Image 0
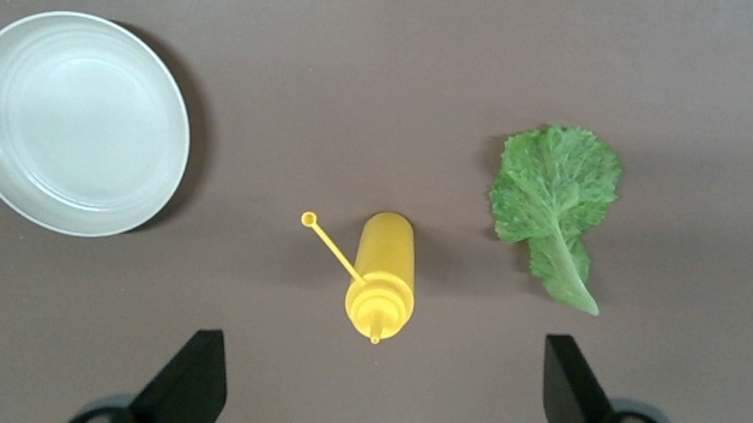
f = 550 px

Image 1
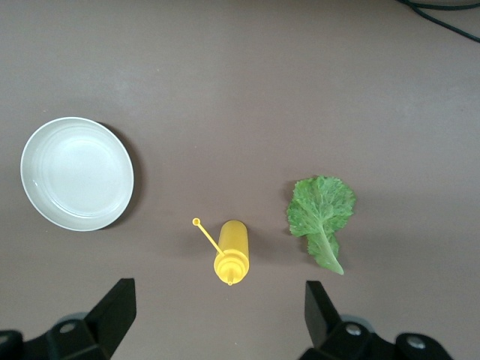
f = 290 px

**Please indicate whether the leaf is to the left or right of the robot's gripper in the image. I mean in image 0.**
right

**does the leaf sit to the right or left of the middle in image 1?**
right

